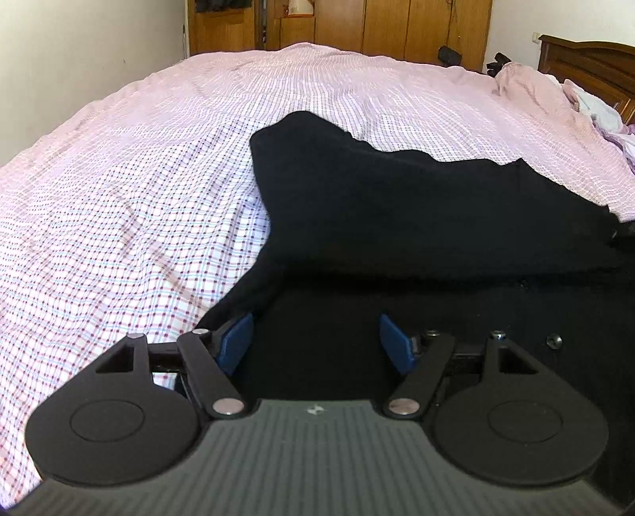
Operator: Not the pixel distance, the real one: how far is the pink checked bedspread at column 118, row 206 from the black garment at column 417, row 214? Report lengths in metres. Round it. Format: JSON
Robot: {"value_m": 0.27}
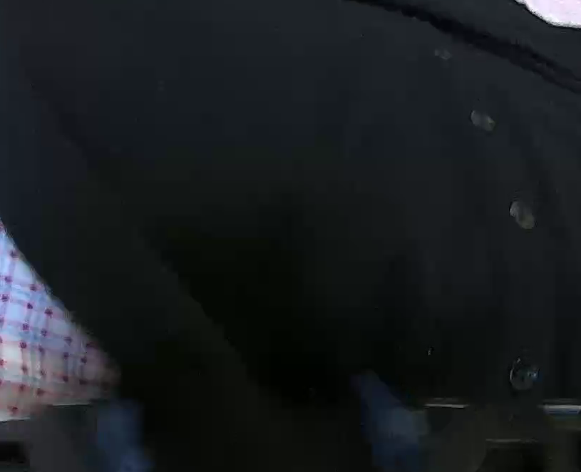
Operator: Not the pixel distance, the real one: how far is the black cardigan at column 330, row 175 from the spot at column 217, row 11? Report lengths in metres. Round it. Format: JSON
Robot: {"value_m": 0.10}
